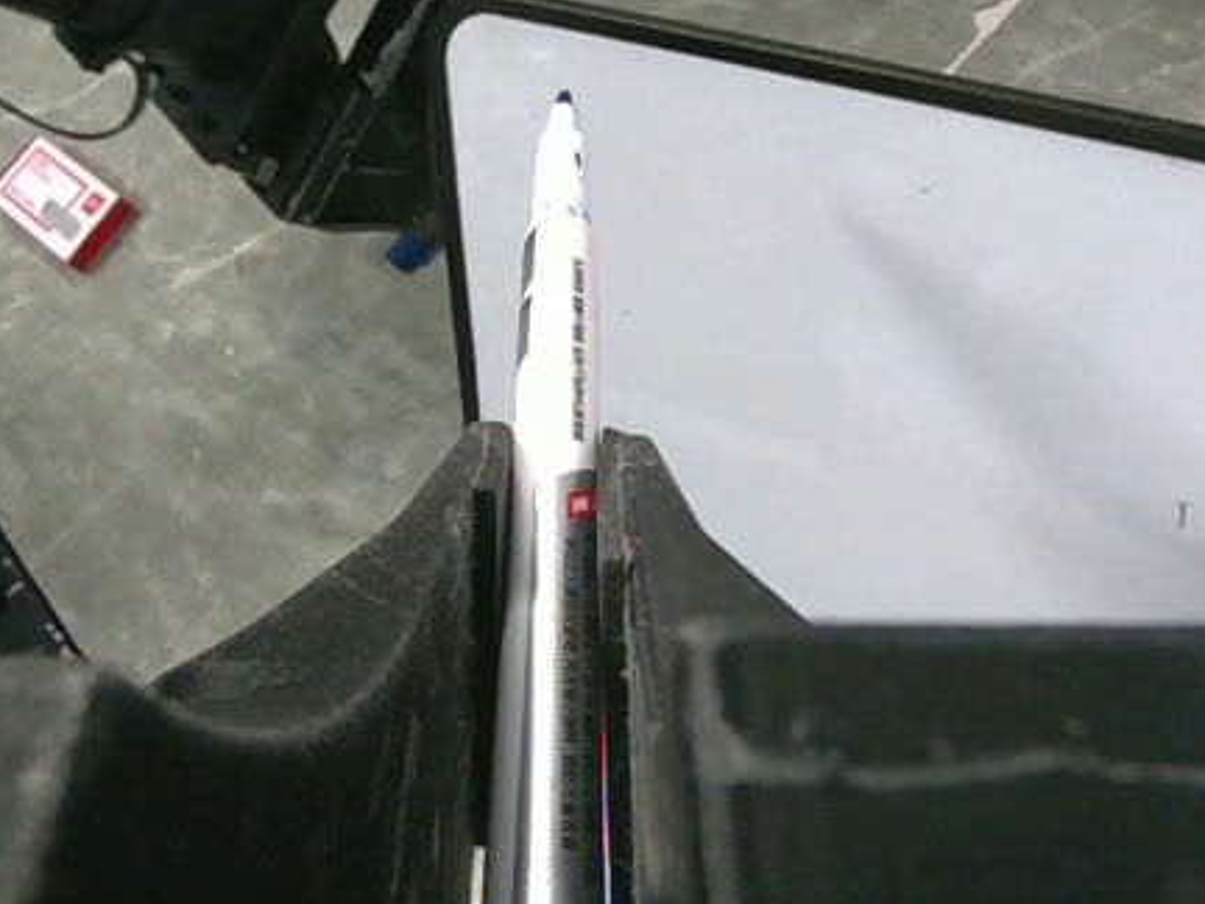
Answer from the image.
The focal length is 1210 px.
How wide do my fingers need to spread to hold the small red-and-white box located at (71, 210)? Measure in cm. Leave out the unit.
=> 3.9
How far from the small red-and-white box located at (71, 210) is the silver marker located at (545, 846)? Measure in cm. Leave out the unit.
=> 50.3
